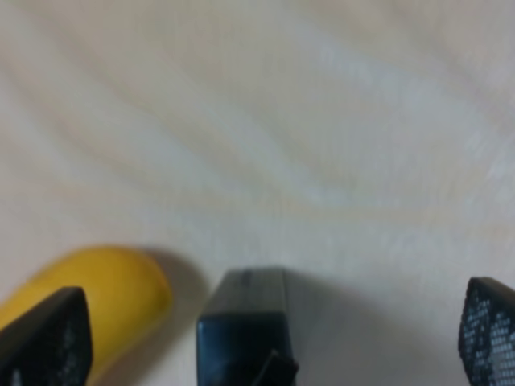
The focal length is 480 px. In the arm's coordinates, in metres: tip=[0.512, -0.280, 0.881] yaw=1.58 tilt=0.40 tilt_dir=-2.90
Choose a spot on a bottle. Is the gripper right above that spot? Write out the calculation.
Bottle: at (244, 321)
Spot straight below the gripper: (290, 248)
Gap right in the picture ≈ -0.012 m
Gap up in the picture ≈ -0.011 m
Picture right, in the arm's axes = (cos(yaw), sin(yaw)) = (cos(1.58), sin(1.58)) = (-0.009, 1.000)
Picture up, in the arm's axes = (-sin(yaw), cos(yaw)) = (-1.000, -0.009)
Move = gap right × picture right + gap up × picture up = -0.012 × (-0.009, 1.000) + (-0.011) × (-1.000, -0.009) = (0.011, -0.012) m
Goal = tip + move = (0.512, -0.280) + (0.011, -0.012) = (0.523, -0.292) m
Length of the move = √(0.011² + (-0.012)²) = 0.016 m
Lined up (within 0.02 m)? 0.016 < 0.02, so yes
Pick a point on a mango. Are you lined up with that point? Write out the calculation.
Mango: at (105, 297)
Spot straight below the gripper: (290, 248)
Gap right in the picture ≈ -0.090 m
Gap up in the picture ≈ -0.019 m
Picture right, in the arm's axes = (cos(yaw), sin(yaw)) = (cos(1.58), sin(1.58)) = (-0.009, 1.000)
Picture up, in the arm's axes = (-sin(yaw), cos(yaw)) = (-1.000, -0.009)
Move = gap right × picture right + gap up × picture up = -0.090 × (-0.009, 1.000) + (-0.019) × (-1.000, -0.009) = (0.020, -0.090) m
Goal = tip + move = (0.512, -0.280) + (0.020, -0.090) = (0.532, -0.370) m
Length of the move = √(0.020² + (-0.090)²) = 0.092 m
Lined up (within 0.02 m)? 0.092 ≥ 0.02, so no
